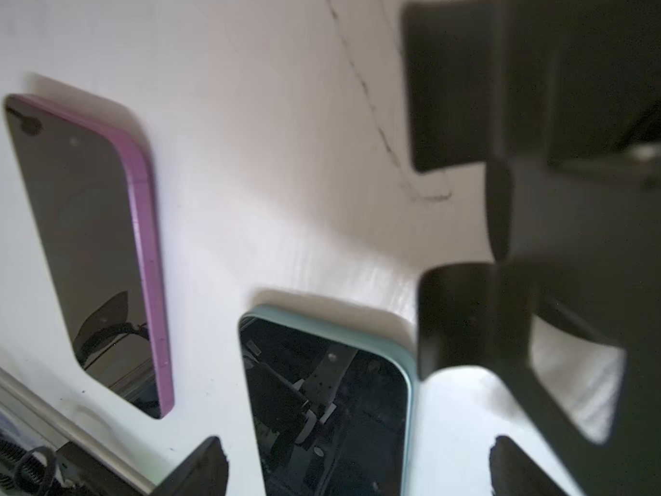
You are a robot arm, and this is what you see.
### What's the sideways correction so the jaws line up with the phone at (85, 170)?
left 10.4 centimetres

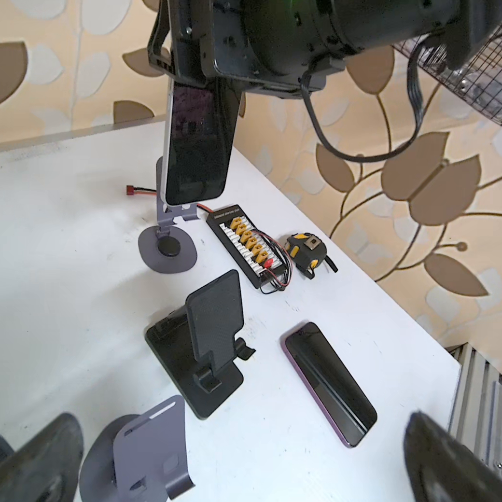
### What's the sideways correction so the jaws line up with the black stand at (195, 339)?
left 4.3 centimetres

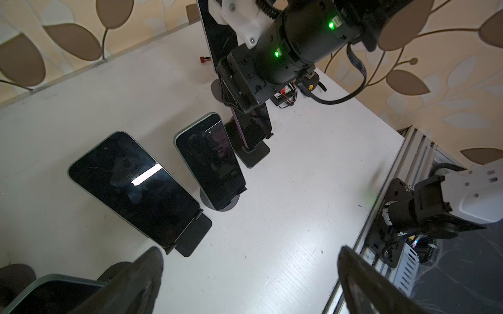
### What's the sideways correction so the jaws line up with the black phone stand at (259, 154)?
right 2.4 centimetres

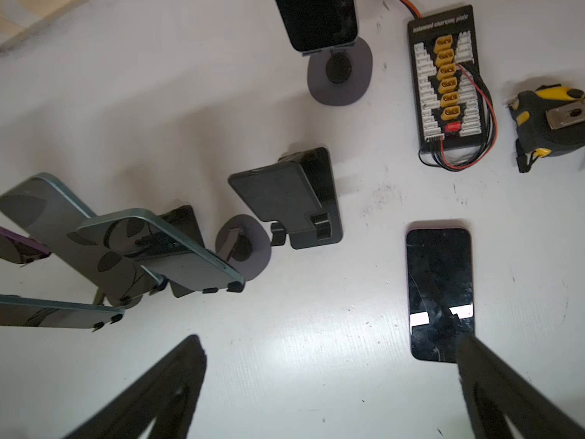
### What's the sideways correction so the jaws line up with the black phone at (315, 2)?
left 1.1 centimetres

